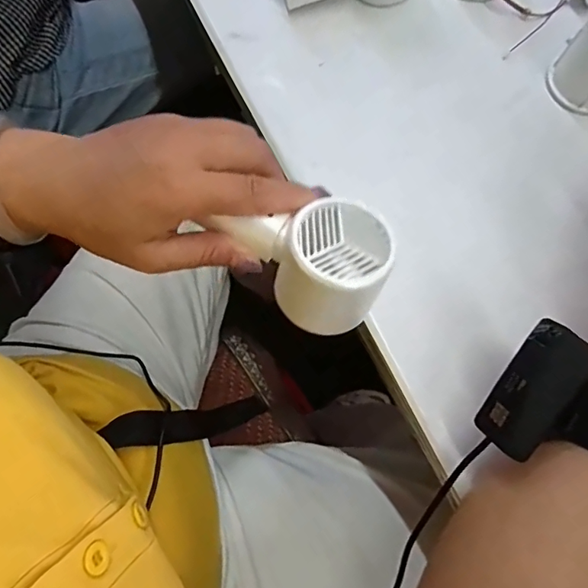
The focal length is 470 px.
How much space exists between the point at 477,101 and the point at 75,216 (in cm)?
30.3

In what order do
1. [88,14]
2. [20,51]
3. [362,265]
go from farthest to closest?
[88,14] > [20,51] > [362,265]

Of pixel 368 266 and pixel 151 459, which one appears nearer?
pixel 368 266

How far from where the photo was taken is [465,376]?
30.9 cm

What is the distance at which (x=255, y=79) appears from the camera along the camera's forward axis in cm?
37.4

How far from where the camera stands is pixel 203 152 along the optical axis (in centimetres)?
23.2

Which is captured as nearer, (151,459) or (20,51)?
(151,459)

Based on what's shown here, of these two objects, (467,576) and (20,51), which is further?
(20,51)

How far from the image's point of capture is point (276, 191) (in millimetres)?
241

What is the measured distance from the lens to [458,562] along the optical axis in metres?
0.25

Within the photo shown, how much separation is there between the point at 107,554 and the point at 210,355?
0.36m

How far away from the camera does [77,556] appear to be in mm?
194

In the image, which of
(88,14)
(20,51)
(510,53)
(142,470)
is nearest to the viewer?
(142,470)

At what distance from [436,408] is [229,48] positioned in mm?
319

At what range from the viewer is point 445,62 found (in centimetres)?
36.8

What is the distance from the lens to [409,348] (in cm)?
32.2

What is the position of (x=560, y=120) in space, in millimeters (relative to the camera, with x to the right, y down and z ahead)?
(202, -132, 356)

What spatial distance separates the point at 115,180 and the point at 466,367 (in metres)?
0.24

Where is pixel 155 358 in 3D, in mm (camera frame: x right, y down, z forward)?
(-154, 71, 523)

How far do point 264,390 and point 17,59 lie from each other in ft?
1.58

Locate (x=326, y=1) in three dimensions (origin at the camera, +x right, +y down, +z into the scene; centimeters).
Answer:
(2.6, -23.9, 37.8)

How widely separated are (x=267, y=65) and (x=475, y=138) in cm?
17.4

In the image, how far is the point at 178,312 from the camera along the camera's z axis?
1.706ft
